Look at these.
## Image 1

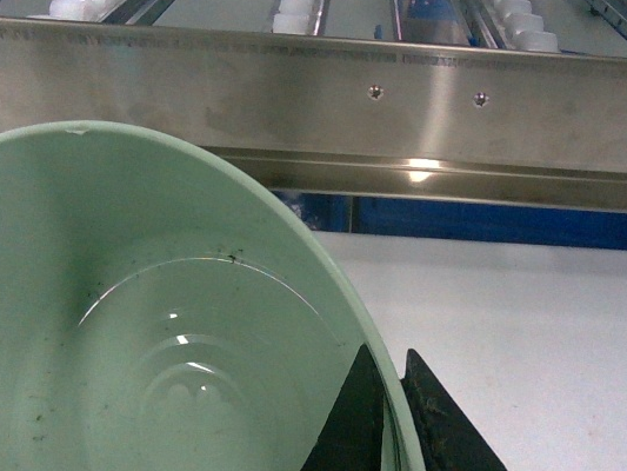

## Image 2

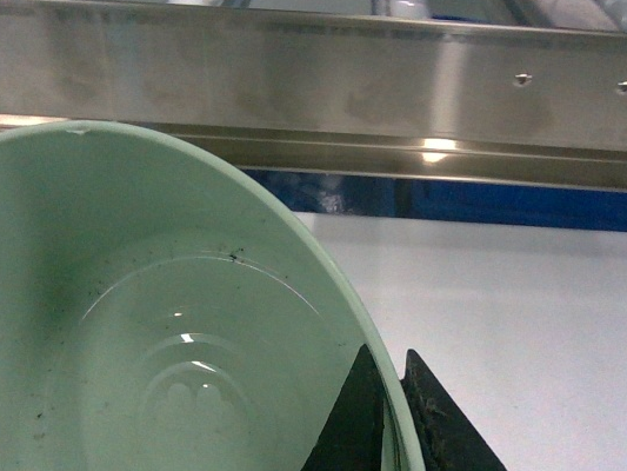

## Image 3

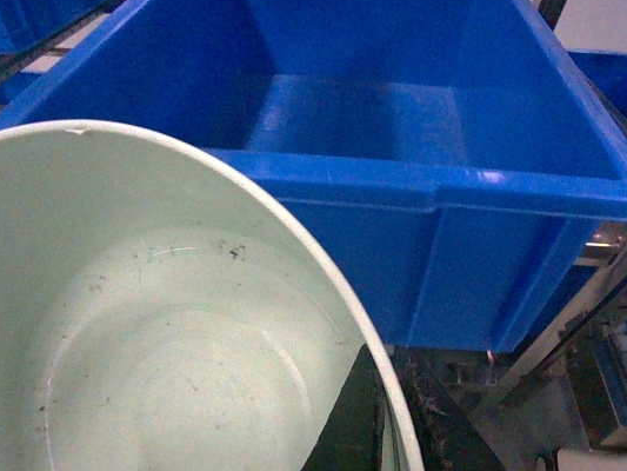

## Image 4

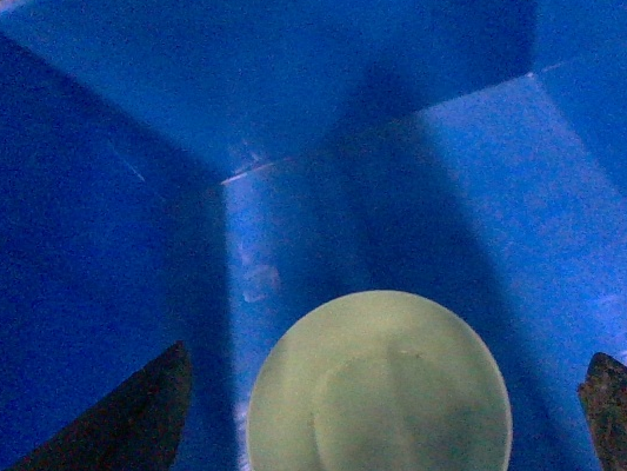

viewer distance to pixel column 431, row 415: 24.1 cm
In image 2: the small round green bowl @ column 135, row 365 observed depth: 12.1 cm
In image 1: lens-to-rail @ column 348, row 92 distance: 25.4 cm
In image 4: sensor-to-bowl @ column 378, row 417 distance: 25.0 cm
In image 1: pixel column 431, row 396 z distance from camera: 7.7 cm
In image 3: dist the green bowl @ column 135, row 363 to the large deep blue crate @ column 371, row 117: 55.4 cm
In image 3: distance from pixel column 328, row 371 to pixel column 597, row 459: 89.5 cm
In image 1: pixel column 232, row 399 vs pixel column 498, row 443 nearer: Pixel column 232, row 399
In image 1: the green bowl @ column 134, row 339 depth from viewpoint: 12.4 cm
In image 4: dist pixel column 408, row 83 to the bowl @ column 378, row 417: 23.9 cm
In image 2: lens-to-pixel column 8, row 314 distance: 11.8 cm
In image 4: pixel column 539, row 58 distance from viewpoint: 33.1 cm
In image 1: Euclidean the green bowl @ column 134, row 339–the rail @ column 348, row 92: 17.9 cm
